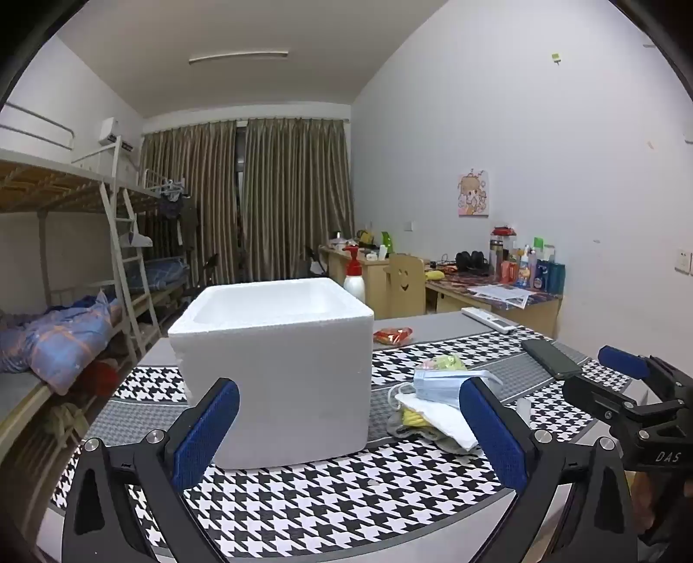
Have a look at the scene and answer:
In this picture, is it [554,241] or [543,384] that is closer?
[543,384]

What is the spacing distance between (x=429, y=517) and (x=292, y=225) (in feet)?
12.899

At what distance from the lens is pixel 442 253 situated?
1.988m

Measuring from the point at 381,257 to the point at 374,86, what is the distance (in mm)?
2508

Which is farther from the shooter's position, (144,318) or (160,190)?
(160,190)

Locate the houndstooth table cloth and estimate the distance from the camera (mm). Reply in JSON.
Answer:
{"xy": [347, 498], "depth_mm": 201}

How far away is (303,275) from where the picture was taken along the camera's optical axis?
359.6 centimetres

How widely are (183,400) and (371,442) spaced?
0.283 m

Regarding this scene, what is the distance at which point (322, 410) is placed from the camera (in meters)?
0.230

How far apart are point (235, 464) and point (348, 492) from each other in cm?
11.7

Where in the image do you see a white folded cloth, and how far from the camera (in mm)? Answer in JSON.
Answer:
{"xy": [442, 422], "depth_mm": 252}

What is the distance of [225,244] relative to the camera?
3514 millimetres

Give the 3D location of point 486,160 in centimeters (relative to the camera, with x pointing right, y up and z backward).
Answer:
(87.5, 90.0, -136.7)

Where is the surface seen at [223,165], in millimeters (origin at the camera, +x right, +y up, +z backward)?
(-1831, 1980, -3215)

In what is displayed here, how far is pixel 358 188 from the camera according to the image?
360.5 cm

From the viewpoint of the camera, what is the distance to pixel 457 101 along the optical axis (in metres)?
1.438

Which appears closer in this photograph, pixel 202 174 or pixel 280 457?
pixel 280 457

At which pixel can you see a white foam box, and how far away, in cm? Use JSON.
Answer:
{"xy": [277, 368], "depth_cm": 20.6}

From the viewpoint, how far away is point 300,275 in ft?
11.948

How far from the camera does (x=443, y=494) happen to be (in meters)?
0.196
